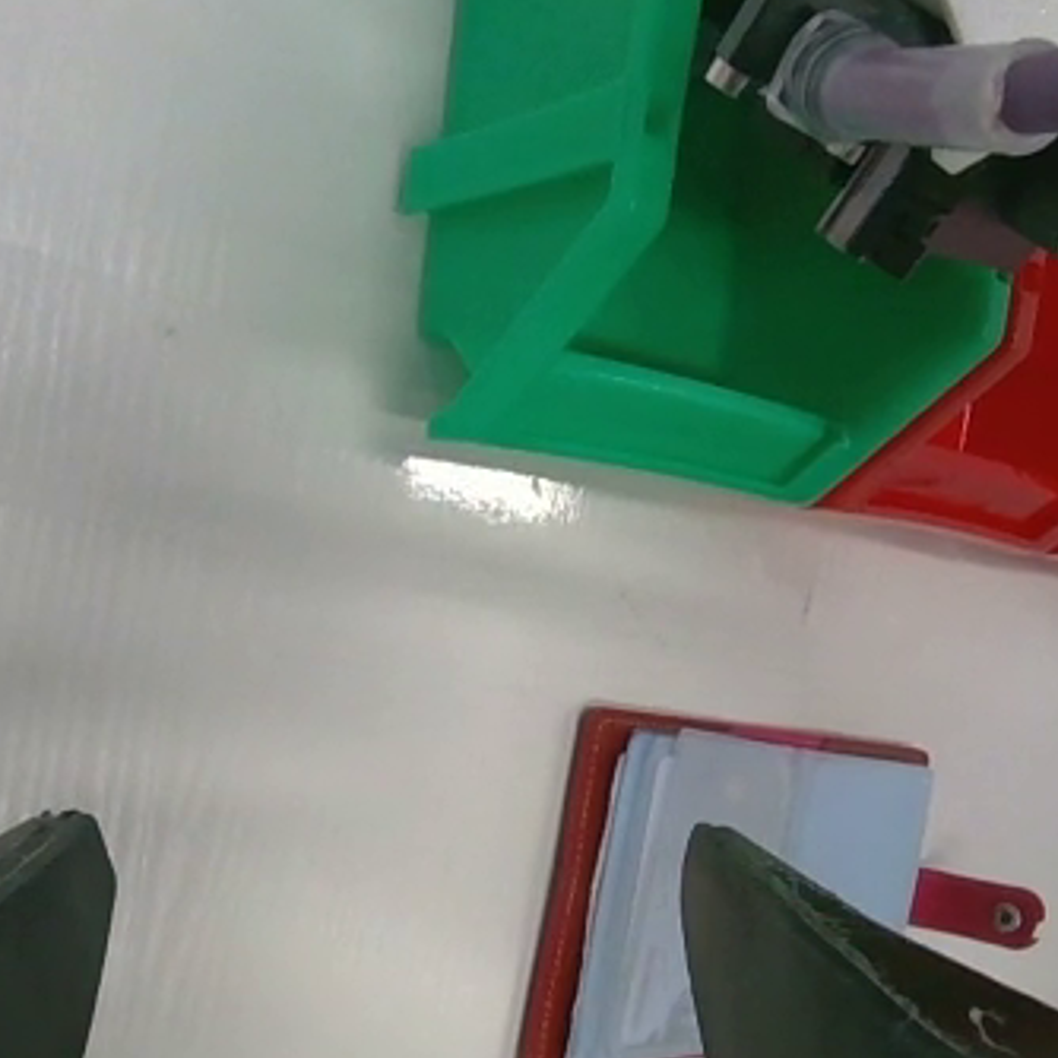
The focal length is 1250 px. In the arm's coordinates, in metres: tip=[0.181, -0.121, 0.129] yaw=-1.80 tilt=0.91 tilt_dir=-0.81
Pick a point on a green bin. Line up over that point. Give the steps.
Green bin: pixel (562, 229)
Spot straight below the gripper: (56, 695)
Gap right in the image ~ 0.079 m
Gap up in the image ~ 0.088 m
Image right, in the arm's axes = (cos(yaw), sin(yaw)) = (cos(-1.80), sin(-1.80)) = (-0.227, -0.974)
Image up, in the arm's axes = (-sin(yaw), cos(yaw)) = (0.974, -0.227)
Move = gap right * image right + gap up * image up = 0.079 * (-0.227, -0.974) + 0.088 * (0.974, -0.227) = (0.068, -0.097) m
Target = tip + move = (0.181, -0.121) + (0.068, -0.097) = (0.249, -0.218) m
Distance to move = sqrt(0.068**2 + (-0.097)**2) = 0.118 m
Lined up already (within 0.02 m)? 0.118 >= 0.02, so no
